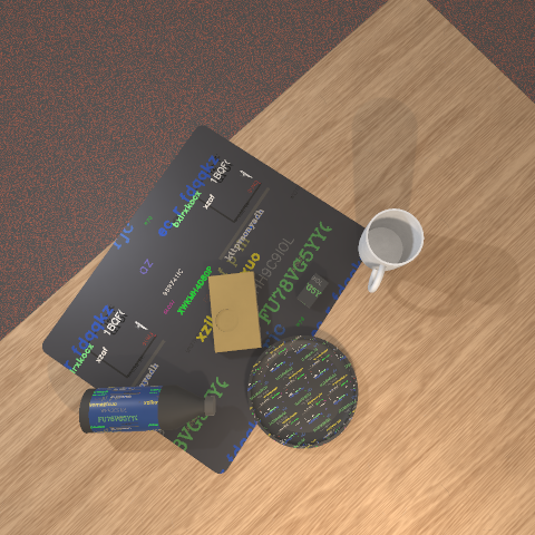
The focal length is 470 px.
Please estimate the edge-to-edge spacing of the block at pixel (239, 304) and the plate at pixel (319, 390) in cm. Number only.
0.8
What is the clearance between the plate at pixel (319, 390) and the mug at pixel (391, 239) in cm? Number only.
10.7
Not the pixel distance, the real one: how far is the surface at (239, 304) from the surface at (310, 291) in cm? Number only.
12.1
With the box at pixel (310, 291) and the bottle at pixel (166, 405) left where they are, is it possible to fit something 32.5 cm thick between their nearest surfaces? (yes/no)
No
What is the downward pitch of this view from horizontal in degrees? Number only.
82
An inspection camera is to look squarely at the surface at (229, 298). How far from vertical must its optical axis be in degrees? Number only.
0
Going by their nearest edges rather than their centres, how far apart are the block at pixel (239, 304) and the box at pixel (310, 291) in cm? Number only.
6.7
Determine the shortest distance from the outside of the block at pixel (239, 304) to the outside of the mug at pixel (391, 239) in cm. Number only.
18.0
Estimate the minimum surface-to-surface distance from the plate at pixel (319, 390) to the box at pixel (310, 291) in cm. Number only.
4.6
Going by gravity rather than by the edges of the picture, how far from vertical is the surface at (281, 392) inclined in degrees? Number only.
90
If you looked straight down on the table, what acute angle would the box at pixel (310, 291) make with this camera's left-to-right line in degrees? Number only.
52
